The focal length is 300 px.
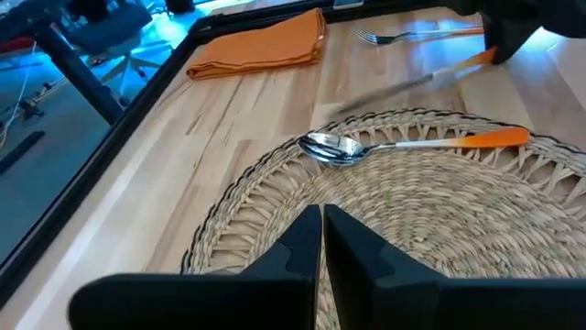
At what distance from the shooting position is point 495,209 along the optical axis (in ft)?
0.733

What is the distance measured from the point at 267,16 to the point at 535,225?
0.563 metres

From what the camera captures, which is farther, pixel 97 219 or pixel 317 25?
pixel 317 25

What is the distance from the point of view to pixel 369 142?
0.304 m

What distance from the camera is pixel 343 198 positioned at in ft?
0.873

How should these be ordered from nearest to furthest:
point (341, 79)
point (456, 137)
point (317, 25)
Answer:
point (456, 137)
point (341, 79)
point (317, 25)

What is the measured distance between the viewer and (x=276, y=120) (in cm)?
36.8

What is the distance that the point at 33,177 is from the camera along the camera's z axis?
2009mm

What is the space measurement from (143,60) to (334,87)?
2.931 metres

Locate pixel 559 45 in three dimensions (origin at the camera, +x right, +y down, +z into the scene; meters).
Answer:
(0.299, -0.139, 0.332)

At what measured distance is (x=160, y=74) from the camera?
51.3cm

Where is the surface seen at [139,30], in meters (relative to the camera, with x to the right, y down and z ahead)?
(-1.268, -1.118, 2.387)

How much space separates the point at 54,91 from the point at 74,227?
342.6 centimetres

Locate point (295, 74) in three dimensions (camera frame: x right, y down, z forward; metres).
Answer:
(-0.001, -0.135, 0.426)

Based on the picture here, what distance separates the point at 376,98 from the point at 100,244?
1.126ft

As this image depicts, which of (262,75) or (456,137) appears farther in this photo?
(262,75)

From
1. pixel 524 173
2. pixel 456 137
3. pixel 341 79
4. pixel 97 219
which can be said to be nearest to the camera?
pixel 524 173

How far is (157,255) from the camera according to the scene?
28.0cm

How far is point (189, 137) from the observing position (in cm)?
39.2

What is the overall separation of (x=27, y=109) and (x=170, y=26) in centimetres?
157.5

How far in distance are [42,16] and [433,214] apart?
136.6cm

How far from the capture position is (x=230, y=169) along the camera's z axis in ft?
1.091

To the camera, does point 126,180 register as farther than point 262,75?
No
